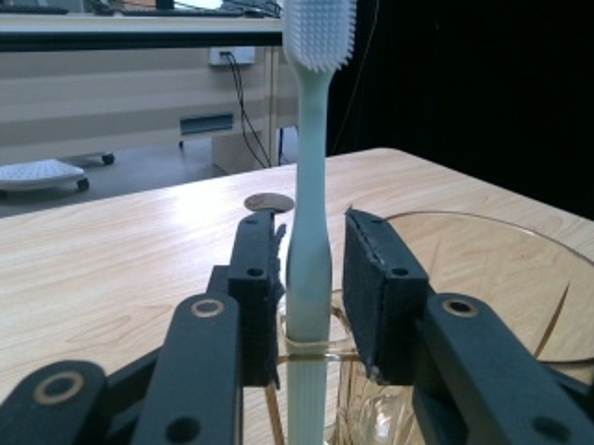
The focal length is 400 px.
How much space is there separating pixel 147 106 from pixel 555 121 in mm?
1251

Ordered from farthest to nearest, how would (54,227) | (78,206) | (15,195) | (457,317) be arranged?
(15,195) > (78,206) > (54,227) > (457,317)

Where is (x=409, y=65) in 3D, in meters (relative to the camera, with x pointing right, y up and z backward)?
(0.406, 0.572, -1.497)

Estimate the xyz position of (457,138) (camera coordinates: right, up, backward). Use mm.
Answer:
(533, 282, -1381)

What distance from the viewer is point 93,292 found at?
0.26 meters

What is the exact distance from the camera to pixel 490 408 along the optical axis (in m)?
0.05

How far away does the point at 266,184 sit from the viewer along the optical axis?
44.7 centimetres

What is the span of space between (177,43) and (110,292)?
99.9 centimetres

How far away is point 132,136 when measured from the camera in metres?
1.40

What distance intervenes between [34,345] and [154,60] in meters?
1.32

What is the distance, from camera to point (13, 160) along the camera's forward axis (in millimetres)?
1223

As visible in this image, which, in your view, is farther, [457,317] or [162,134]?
[162,134]

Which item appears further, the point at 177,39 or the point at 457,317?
the point at 177,39

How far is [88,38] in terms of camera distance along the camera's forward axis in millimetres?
958

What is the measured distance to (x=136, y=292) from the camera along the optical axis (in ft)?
0.87

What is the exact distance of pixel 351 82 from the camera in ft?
4.73

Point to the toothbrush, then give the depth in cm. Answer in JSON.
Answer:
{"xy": [307, 223], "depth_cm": 9.7}

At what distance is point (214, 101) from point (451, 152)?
87.8cm
